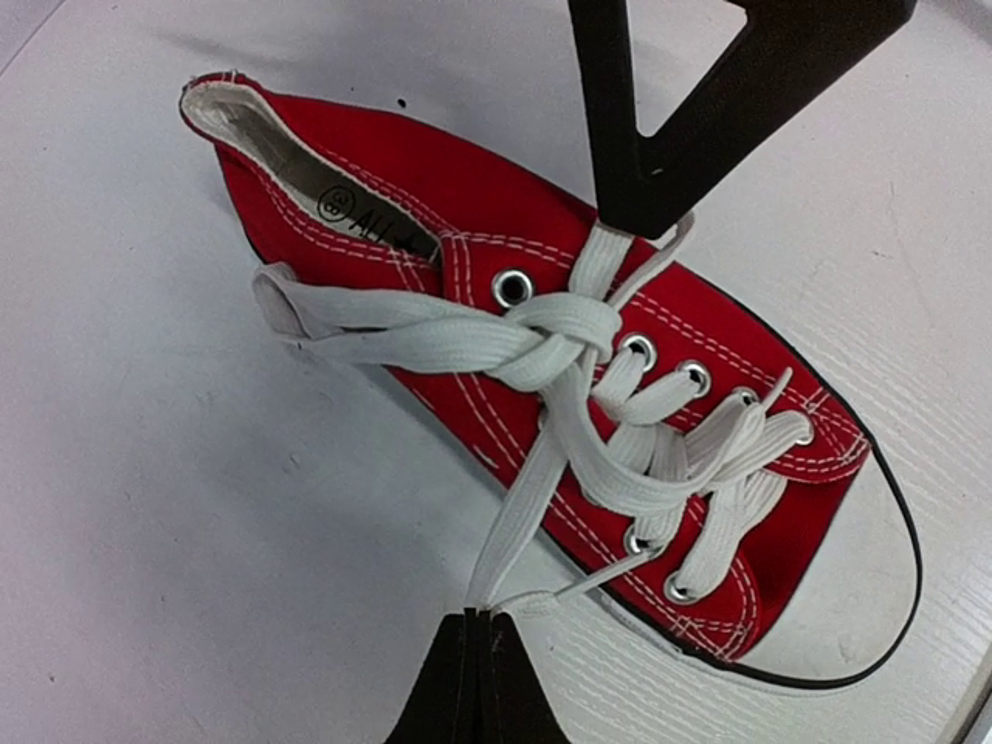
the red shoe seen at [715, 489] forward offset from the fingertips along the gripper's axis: 0.022 m
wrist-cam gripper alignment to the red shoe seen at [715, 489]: right 0.050 m / up 0.017 m
